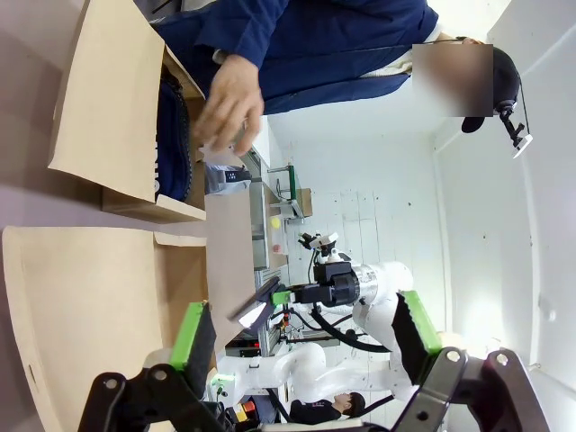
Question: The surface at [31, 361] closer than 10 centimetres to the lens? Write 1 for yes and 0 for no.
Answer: 0

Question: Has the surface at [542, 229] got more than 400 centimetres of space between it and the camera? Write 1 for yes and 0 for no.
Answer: 0

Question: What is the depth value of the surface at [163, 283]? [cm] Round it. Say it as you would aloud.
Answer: Fifty-four centimetres.

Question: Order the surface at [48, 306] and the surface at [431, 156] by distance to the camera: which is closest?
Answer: The surface at [48, 306].

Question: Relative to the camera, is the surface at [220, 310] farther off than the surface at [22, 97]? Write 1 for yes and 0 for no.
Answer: 1

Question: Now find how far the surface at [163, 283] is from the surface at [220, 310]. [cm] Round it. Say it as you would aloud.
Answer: Thirty-one centimetres.

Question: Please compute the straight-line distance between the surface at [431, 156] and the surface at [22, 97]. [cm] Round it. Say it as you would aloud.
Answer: Three hundred eighty-five centimetres.

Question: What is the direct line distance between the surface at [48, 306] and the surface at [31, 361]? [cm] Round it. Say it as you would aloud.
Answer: Five centimetres.

